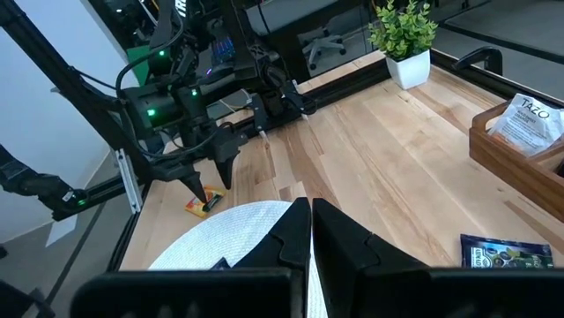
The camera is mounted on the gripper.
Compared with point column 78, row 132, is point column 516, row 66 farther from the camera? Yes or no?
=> no
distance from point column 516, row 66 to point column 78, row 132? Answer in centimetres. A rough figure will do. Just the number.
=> 366
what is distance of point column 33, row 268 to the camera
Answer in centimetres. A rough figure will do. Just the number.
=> 224
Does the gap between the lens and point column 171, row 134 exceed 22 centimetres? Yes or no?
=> yes
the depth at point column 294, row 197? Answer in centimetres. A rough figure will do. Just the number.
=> 47
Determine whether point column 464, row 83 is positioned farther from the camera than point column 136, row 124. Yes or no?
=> yes
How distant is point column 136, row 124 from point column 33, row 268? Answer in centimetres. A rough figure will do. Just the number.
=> 273
